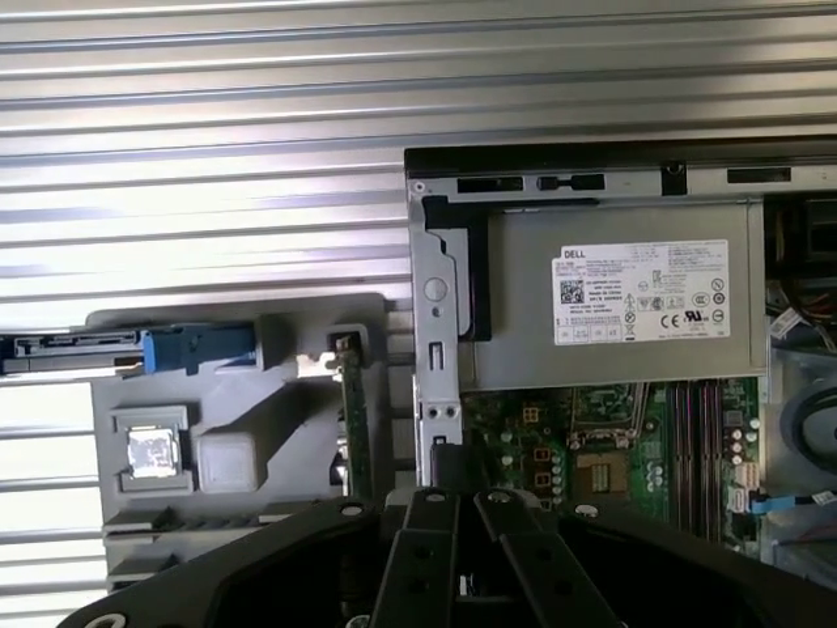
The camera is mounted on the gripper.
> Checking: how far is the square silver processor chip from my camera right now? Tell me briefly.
It's about 36.3 cm away.
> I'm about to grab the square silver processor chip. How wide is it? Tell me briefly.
3.5 cm or so.
